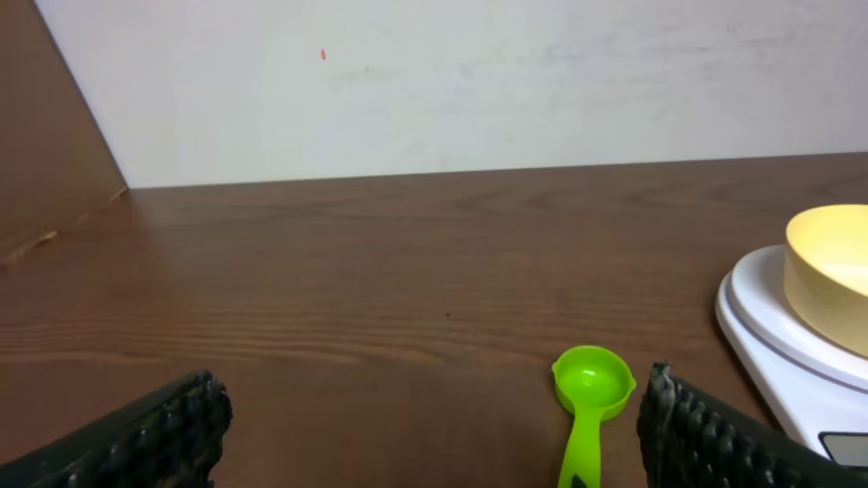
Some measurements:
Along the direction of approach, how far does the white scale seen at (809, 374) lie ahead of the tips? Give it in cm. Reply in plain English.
The axial distance from the jaws to the white scale seen at (809, 374) is 12.6 centimeters.

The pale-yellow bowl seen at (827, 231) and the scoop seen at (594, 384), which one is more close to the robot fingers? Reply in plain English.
The hand is nearer to either the pale-yellow bowl seen at (827, 231) or the scoop seen at (594, 384), and that one is the scoop.

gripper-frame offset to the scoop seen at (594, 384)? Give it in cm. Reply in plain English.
Using the gripper's own axes, the move from the fingertips to the scoop seen at (594, 384) is 10.0 centimeters right, 13.0 centimeters down and 14.0 centimeters forward.

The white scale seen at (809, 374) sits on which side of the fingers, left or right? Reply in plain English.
Horizontally, the white scale seen at (809, 374) is offset from the gripper to the right.

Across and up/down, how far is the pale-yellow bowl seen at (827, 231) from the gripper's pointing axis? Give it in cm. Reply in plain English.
To center the pale-yellow bowl seen at (827, 231) on the tool axis, the gripper moves 26.5 centimeters right and 4.9 centimeters down.

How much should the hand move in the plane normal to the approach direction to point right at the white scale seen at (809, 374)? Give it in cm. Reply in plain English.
The alignment correction needed for the white scale seen at (809, 374) in the end effector's frame is 21.9 centimeters right and 10.9 centimeters down.

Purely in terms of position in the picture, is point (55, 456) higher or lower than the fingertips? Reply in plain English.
In the picture, point (55, 456) appears lower than the fingertips.

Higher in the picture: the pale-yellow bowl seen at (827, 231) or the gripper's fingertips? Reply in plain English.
In the picture, the pale-yellow bowl seen at (827, 231) appears higher than the gripper's fingertips.

